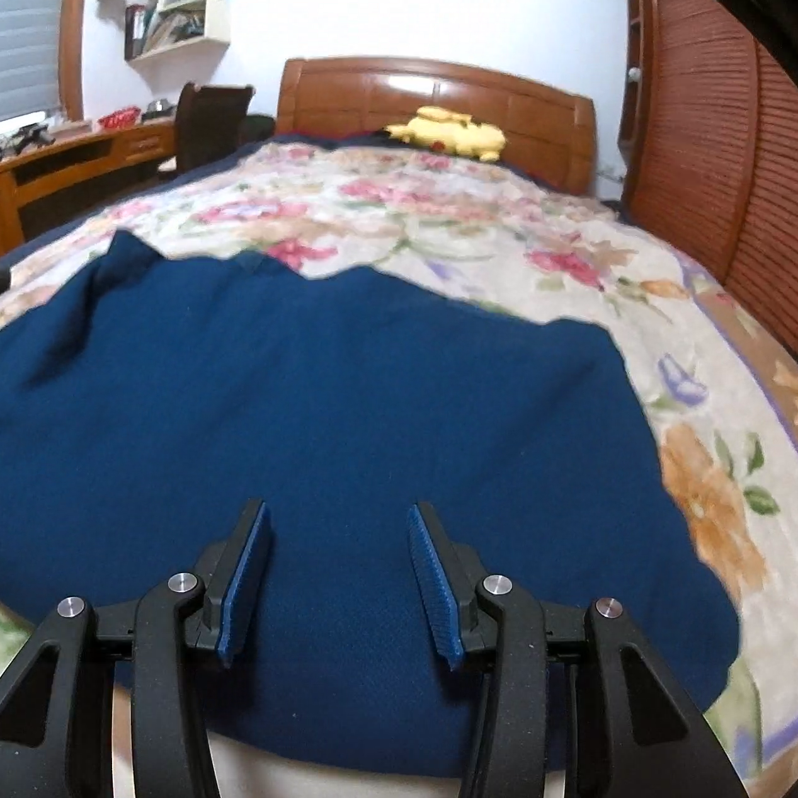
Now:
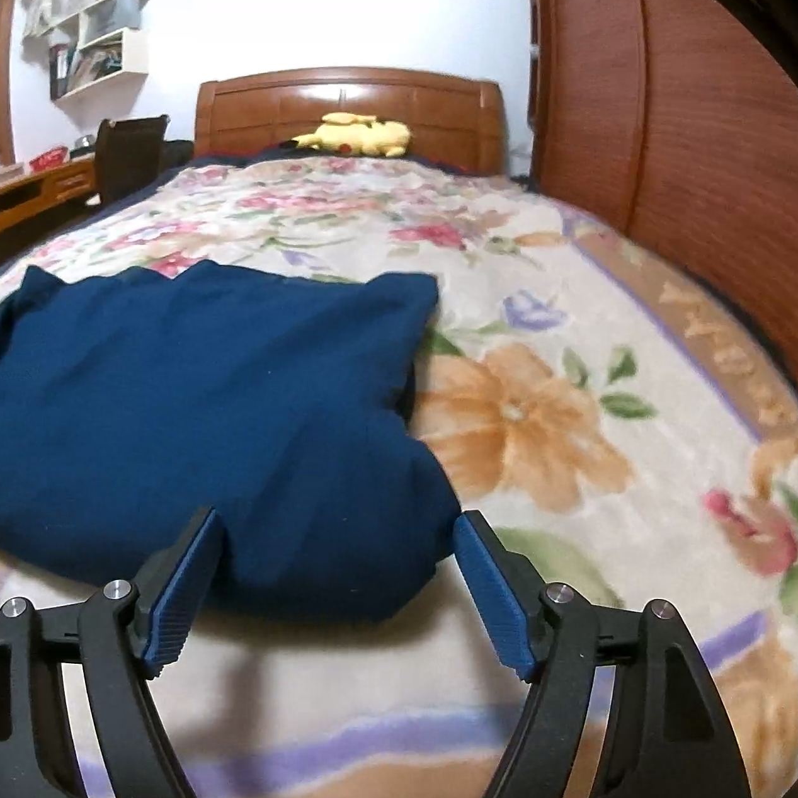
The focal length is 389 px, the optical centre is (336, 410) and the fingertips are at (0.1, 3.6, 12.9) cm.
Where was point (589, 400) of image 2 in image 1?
[737, 493]
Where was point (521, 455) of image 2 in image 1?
[709, 558]
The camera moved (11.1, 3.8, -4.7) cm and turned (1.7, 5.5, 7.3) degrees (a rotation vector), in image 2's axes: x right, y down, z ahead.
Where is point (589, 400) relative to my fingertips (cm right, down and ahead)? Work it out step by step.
Match in image 1: (737, 493)
Lens distortion: too large to triangulate
Depth ≈ 24.3 cm
Right of the camera ≈ 18.7 cm
Down from the camera ≈ -0.8 cm
From the fingertips = (right, down, depth) - fingertips = (18.7, -0.8, 24.3) - (0.1, 3.6, 12.9) = (18.6, -4.4, 11.4) cm
Between the fingers? no
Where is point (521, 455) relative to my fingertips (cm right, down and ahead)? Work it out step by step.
Match in image 1: (709, 558)
Lens distortion: too large to triangulate
Depth ≈ 20.0 cm
Right of the camera ≈ 10.4 cm
Down from the camera ≈ 2.5 cm
From the fingertips = (right, down, depth) - fingertips = (10.4, 2.5, 20.0) - (0.1, 3.6, 12.9) = (10.3, -1.1, 7.1) cm
Between the fingers? no
